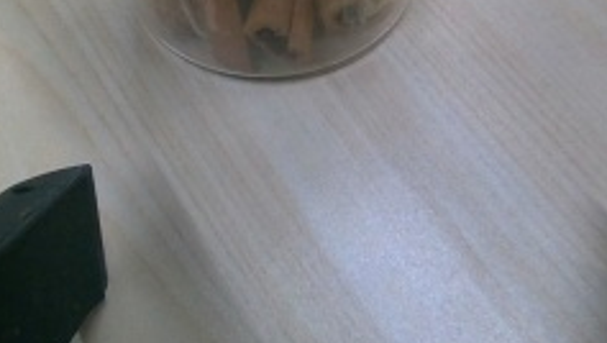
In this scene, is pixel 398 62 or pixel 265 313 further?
pixel 398 62

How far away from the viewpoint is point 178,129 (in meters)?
0.111

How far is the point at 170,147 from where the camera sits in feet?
0.361

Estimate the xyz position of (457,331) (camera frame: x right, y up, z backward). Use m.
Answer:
(0.026, -0.027, -0.093)

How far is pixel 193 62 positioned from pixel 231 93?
0.011m

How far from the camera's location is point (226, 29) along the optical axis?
106 millimetres

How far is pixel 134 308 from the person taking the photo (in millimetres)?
97

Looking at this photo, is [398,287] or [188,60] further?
[188,60]

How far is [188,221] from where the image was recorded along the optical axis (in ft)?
0.339

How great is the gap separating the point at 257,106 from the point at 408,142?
0.102ft

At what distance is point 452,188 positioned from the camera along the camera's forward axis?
104 millimetres

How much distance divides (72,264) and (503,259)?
0.070 m

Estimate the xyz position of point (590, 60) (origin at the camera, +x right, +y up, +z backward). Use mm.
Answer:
(61, 24, -115)

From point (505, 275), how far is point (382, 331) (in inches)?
0.94

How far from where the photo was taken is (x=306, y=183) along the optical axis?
10.6cm

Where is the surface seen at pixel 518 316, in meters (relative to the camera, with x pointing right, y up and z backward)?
(0.037, -0.025, -0.094)

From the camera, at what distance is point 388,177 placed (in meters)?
0.106

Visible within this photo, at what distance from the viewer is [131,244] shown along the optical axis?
4.01 inches

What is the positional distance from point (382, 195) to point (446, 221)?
13mm

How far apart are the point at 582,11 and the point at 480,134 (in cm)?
4.1
